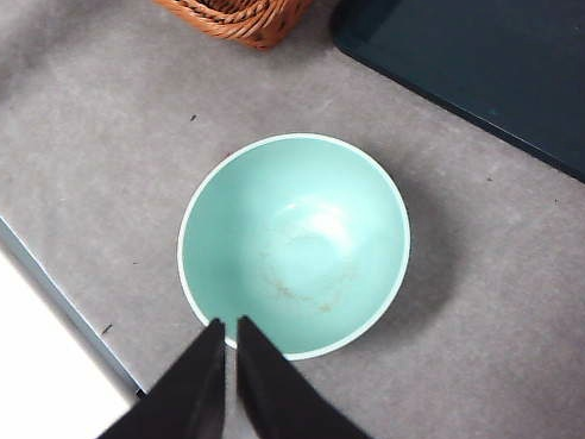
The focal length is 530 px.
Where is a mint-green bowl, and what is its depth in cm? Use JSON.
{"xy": [294, 234], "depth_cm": 32.8}
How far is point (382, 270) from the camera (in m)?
0.287
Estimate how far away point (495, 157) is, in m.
0.308
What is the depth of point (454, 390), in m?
0.274
